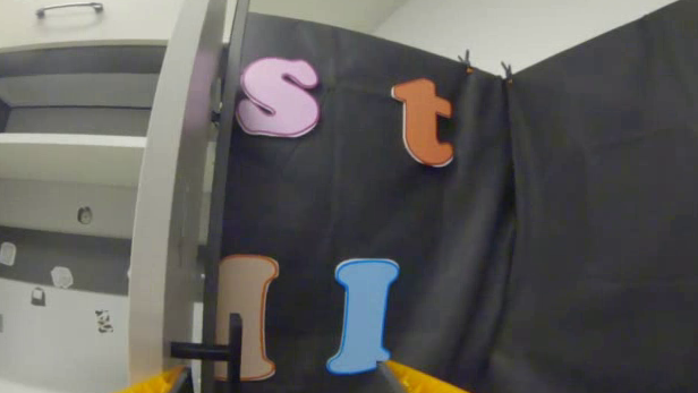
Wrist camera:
Looking at this photo, would you say the spot at pixel (121, 78) is nearer to the camera than the spot at pixel (454, 212)? Answer yes or no. Answer: Yes
I want to know how far the spot at pixel (363, 189) is from the camera. Answer: 79.6 centimetres
Give me the range from the camera to the spot at pixel (452, 349). Answer: 78.3 centimetres
